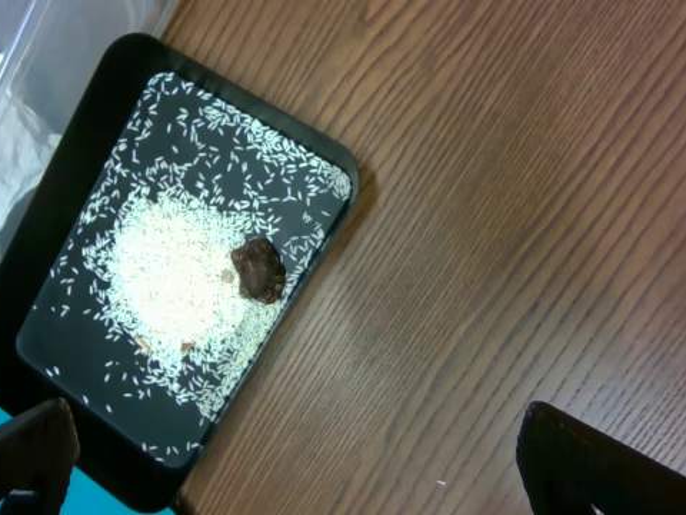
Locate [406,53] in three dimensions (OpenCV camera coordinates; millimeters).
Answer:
(40, -131, 303)

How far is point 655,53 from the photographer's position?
29.0 cm

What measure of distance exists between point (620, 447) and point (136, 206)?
0.319 metres

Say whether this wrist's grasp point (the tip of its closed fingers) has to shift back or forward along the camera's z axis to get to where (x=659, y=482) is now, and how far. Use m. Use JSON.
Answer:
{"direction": "back", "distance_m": 0.028}

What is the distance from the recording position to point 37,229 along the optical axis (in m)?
0.305

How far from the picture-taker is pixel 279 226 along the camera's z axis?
0.313 metres

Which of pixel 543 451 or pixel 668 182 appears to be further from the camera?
pixel 668 182

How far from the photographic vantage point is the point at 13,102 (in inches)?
10.52

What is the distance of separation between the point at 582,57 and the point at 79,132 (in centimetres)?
32.2

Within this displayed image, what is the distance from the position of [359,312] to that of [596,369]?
0.488ft

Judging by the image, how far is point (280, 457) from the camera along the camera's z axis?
12.74 inches

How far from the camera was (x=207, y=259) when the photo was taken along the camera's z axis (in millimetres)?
318

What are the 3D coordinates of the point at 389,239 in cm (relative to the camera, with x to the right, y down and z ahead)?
(3.0, -1.2, 30.9)

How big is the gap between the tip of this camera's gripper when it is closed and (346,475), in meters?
0.254

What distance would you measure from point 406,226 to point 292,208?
0.076 m

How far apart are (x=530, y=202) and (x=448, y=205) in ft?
0.162

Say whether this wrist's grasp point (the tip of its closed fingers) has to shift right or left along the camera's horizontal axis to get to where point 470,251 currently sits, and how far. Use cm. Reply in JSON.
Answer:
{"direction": "right", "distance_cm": 9.1}

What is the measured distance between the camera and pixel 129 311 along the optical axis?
0.326 metres

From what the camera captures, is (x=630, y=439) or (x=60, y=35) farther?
(x=630, y=439)

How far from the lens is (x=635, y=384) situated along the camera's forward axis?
300 millimetres

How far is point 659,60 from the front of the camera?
29.0 centimetres

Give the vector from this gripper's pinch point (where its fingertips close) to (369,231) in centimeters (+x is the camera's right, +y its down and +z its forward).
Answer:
(2.7, -5.2, 21.6)

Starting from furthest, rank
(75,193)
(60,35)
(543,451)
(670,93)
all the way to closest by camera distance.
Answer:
1. (75,193)
2. (670,93)
3. (60,35)
4. (543,451)

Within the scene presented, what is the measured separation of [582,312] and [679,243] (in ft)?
0.219

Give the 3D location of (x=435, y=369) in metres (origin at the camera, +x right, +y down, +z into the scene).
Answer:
(0.059, 0.073, 0.311)

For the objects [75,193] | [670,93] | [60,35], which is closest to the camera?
[60,35]
